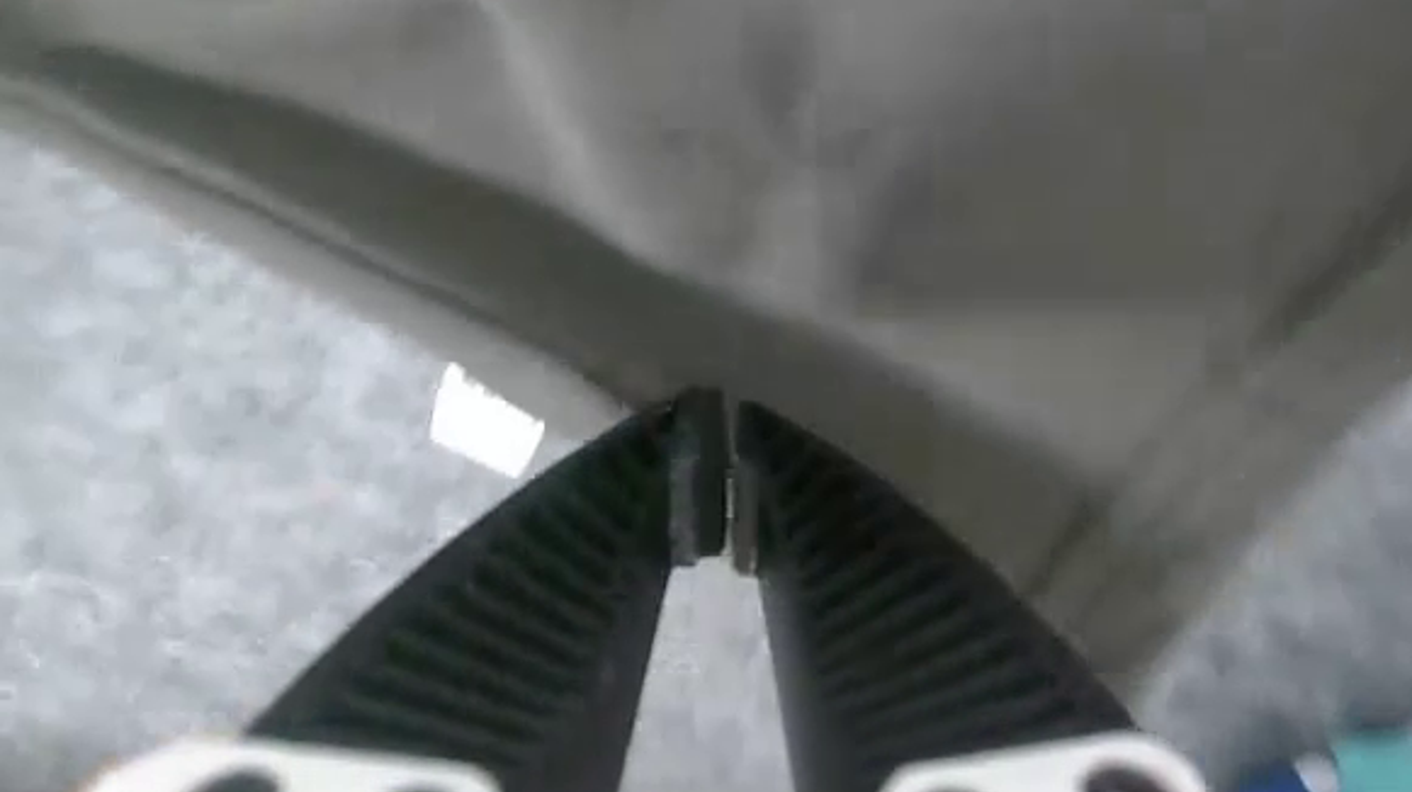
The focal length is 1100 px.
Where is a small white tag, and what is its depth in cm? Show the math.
Location: (489, 423)
Endpoints: (435, 396), (529, 458)
Apparent size = sqrt((529 - 435)^2 + (458 - 396)^2) = 113 px
Actual size ≈ 1.7 cm
Distance from the camera = focal length * actual size / apparent size = 1100 * 1.7 / 113 = 16.5 cm
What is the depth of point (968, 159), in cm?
13.3
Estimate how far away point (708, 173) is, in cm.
13.7
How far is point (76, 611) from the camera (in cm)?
20.0
